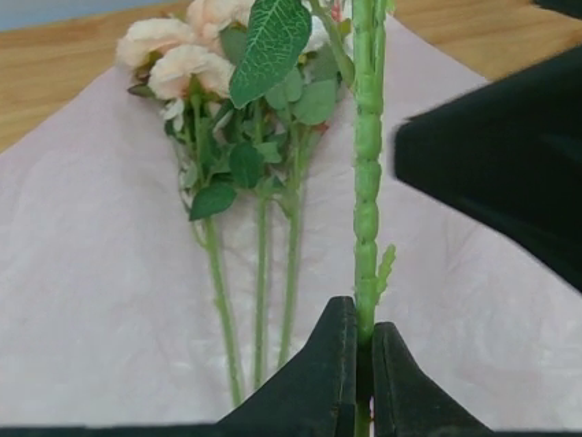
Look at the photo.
Of the spot at pixel [430, 404] and the spot at pixel [237, 148], is the latter farther from the camera? True or false? -> True.
Between the spot at pixel [237, 148] and the spot at pixel [138, 328], how far is it? -> 15.5 cm.
is the spot at pixel [285, 54] more distant from the lens than the spot at pixel [508, 274]
True or false? -> False.
camera to the spot at pixel [138, 328] distance pls -> 45.2 cm.
How far would I have to move to get from the spot at pixel [430, 404] to the spot at pixel [143, 23] in a straight line? -> 49.9 cm.
Estimate the distance from the camera to the spot at pixel [315, 103]. -> 48.1 cm.
